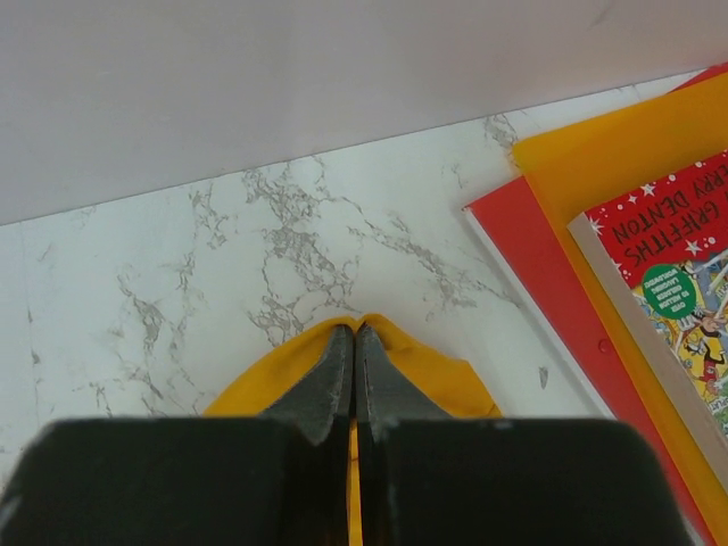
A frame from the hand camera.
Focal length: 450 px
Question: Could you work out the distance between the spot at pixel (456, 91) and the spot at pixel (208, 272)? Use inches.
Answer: ~7.5 inches

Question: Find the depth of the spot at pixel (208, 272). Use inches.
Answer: ~11.0 inches

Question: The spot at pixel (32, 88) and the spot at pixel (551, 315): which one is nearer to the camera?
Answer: the spot at pixel (32, 88)

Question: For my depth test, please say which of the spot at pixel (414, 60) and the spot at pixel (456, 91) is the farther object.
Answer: the spot at pixel (456, 91)

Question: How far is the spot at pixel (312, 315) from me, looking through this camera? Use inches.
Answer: ~10.8 inches

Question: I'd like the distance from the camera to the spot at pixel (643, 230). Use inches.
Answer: ~10.0 inches

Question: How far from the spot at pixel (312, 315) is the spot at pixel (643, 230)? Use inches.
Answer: ~7.9 inches

